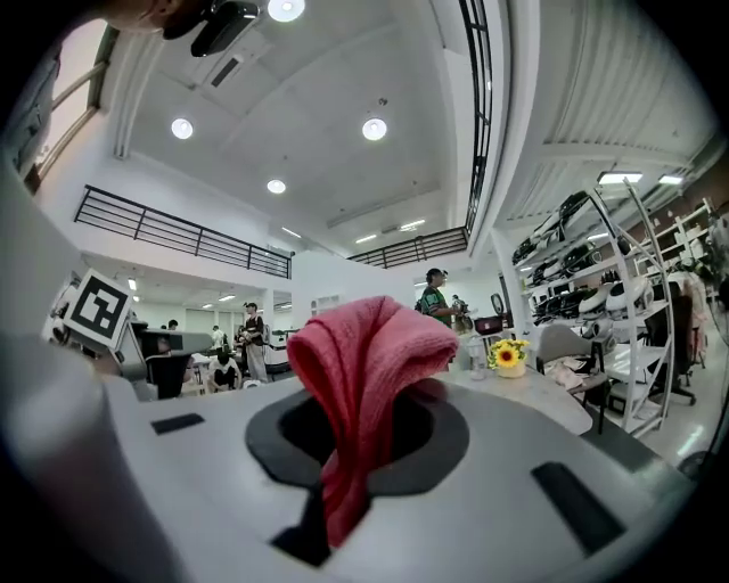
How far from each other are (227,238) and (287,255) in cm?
226.3

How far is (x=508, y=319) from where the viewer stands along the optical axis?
2.419 meters

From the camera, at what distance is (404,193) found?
5.470 metres

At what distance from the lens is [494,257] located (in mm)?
4352

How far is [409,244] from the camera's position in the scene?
561.4cm

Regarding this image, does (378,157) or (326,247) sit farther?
(326,247)

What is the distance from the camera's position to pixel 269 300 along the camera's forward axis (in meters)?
4.664

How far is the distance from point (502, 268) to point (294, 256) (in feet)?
18.995

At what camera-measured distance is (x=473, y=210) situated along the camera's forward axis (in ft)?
11.964

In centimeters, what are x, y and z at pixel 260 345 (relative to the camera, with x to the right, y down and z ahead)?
(-203.2, 119.0, 296.2)

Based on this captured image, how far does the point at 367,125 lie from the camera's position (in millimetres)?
2839

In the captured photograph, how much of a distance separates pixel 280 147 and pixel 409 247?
4.735 metres

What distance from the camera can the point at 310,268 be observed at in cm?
520.8

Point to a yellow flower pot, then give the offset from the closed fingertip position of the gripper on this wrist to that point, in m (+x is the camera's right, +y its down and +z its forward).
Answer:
(507, 356), offset (0.599, 0.245, 0.450)

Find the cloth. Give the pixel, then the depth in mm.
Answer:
[365,366], 70 mm

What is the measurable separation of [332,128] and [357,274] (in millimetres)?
3639

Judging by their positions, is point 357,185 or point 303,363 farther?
point 357,185

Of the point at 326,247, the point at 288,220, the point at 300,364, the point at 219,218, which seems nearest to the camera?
the point at 300,364

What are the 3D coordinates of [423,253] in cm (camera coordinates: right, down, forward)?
(189.5, -101.7, 529.1)
